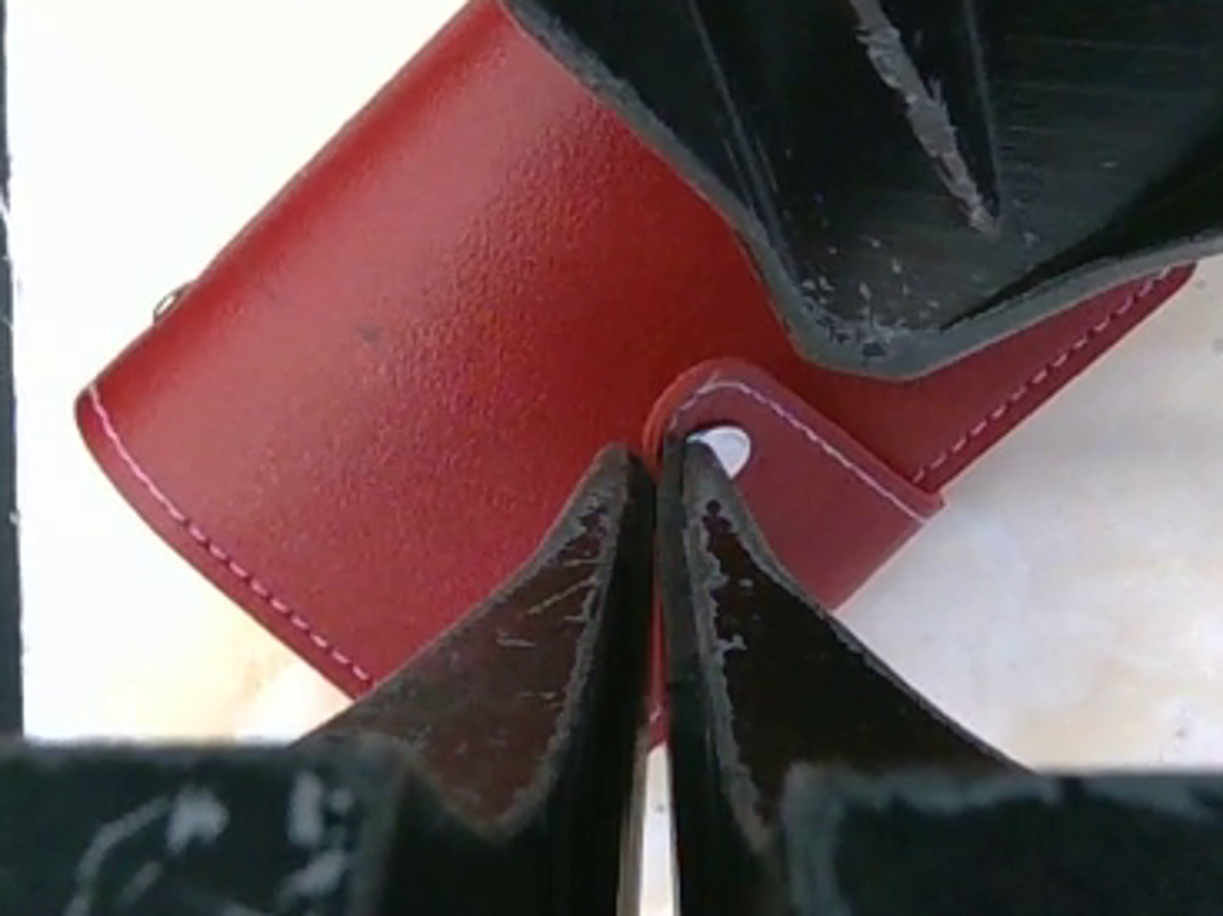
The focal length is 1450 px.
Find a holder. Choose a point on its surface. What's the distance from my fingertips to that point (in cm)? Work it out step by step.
Where the fingertips would meet: pixel (658, 479), depth ≈ 14.9 cm
Holder: pixel (421, 374), depth ≈ 15.6 cm
Forward = object depth - fingertip depth = 15.6 - 14.9 = 0.7 cm
Right of the fingertips ≈ -2.6 cm
Down from the fingertips ≈ -1.0 cm
Distance = sqrt(forward^2 + right^2 + down^2) = sqrt(0.7^2 + (-2.6)^2 + (-1.0)^2) = 2.9 cm
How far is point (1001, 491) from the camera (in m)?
0.185
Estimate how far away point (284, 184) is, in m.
0.158
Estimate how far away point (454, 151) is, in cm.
15.3
